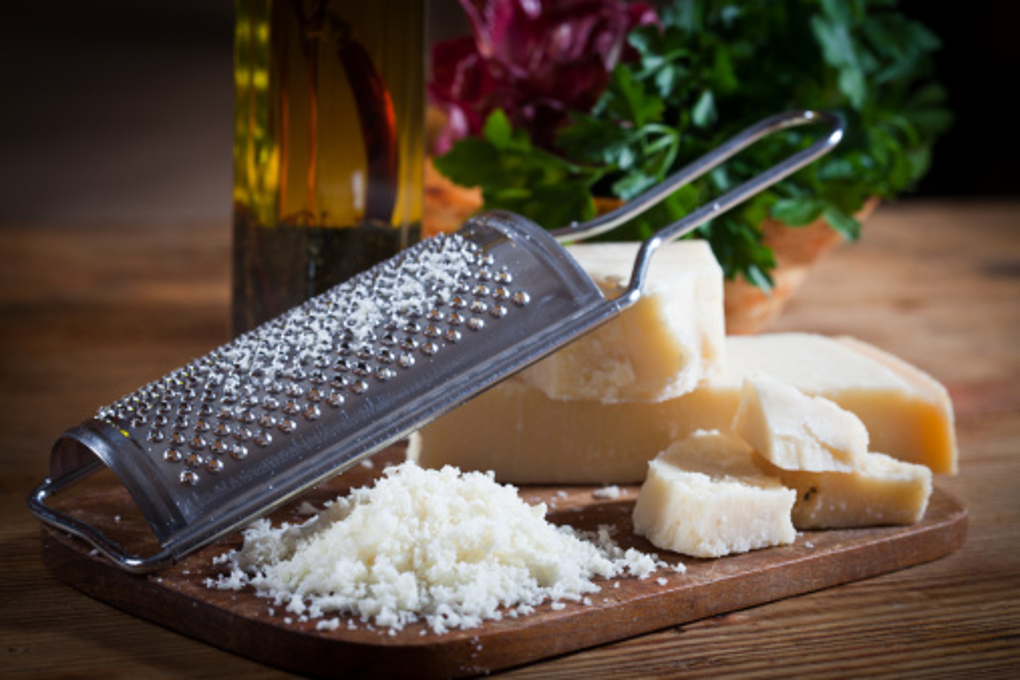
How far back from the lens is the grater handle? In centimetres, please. 52.9
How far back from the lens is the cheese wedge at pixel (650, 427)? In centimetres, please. 53.7
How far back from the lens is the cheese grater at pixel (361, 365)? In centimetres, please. 48.6
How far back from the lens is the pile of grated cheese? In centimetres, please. 45.0
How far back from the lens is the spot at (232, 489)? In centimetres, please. 46.1
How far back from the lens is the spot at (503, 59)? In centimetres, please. 64.8
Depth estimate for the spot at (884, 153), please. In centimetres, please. 63.7
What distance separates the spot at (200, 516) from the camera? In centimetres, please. 45.6
